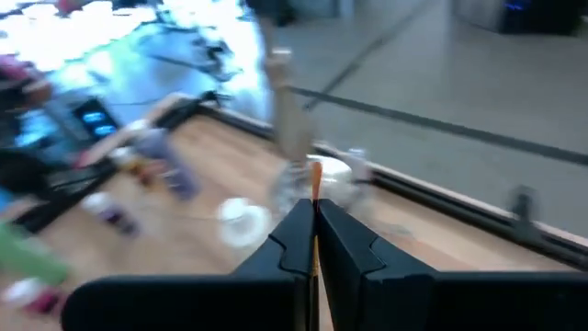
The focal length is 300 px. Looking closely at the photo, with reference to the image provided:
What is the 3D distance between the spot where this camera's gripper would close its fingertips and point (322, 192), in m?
0.330

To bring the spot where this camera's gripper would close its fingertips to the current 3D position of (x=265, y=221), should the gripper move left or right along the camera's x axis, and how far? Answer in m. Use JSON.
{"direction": "left", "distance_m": 0.037}

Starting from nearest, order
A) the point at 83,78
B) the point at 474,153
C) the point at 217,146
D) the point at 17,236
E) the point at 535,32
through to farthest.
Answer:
the point at 17,236
the point at 217,146
the point at 474,153
the point at 535,32
the point at 83,78

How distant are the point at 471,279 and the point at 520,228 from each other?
400 millimetres

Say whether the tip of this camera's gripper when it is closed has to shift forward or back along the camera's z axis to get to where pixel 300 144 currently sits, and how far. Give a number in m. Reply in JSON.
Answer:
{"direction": "forward", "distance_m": 0.270}

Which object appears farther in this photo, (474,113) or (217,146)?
(474,113)

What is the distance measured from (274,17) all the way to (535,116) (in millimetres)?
2531

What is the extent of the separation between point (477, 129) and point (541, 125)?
0.303 metres

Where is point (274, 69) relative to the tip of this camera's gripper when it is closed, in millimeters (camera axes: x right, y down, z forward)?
(-29, -116, 202)

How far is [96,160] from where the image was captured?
686 millimetres

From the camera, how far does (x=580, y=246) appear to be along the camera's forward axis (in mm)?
324

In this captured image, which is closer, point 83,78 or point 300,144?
point 300,144

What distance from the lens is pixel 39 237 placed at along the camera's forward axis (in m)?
0.585

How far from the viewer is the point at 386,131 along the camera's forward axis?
180.6 centimetres

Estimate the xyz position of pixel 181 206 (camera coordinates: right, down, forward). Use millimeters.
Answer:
(-204, 80, 551)

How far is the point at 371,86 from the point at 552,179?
119.0 centimetres

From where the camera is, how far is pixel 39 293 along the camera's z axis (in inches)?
15.25

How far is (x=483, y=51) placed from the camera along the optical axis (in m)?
2.119

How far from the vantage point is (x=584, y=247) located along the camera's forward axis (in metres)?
0.322

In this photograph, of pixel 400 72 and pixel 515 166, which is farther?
pixel 400 72

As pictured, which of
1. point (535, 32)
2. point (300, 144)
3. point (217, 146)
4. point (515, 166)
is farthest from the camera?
point (535, 32)

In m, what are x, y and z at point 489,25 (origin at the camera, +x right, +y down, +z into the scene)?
(1.524, -1.063, 2.289)

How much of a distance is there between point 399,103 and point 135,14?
9.783 ft

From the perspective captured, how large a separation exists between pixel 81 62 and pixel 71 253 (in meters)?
3.353

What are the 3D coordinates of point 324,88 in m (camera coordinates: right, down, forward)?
(0.248, -0.562, 2.273)

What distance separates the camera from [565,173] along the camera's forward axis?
1.347 metres

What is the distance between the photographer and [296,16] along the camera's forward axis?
3.328m
